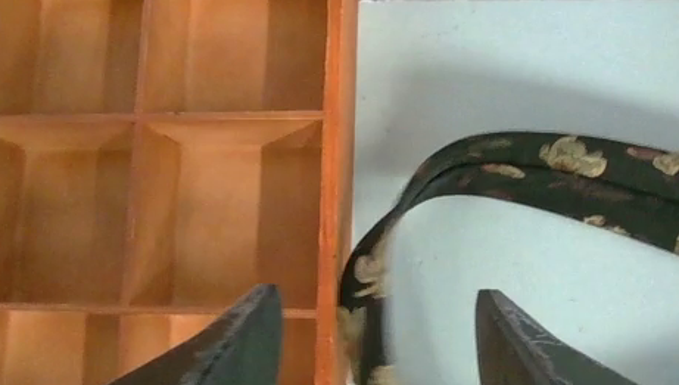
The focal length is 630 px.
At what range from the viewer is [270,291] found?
0.143m

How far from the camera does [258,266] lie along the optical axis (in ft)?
1.024

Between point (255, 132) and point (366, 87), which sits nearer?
point (255, 132)

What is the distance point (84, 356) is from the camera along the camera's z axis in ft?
1.045

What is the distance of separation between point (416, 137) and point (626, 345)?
14.1 centimetres

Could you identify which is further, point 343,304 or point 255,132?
point 255,132

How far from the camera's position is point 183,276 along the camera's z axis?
1.036 ft

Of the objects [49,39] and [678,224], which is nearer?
[678,224]

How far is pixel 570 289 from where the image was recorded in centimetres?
29.1

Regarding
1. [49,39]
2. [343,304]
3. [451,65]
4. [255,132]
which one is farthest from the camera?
[49,39]

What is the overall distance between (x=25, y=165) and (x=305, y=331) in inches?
6.74

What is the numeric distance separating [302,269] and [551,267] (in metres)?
0.119

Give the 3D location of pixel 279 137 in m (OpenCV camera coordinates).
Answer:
(-0.028, -0.025, 0.305)

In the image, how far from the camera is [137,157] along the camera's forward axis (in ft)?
0.933

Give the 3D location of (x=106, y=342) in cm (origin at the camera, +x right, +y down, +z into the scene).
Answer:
(-11.5, 7.5, 31.8)

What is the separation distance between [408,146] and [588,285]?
4.29 inches

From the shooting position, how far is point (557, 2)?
1.039 feet

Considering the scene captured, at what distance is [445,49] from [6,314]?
258mm

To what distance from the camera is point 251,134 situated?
0.988 feet

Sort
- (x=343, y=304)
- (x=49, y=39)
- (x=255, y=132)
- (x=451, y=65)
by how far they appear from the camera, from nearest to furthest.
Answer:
(x=343, y=304)
(x=255, y=132)
(x=451, y=65)
(x=49, y=39)

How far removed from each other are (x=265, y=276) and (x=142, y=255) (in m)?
0.059

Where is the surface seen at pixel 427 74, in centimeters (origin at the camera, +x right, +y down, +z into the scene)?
(4.5, -5.9, 32.0)

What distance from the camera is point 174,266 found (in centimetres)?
31.7
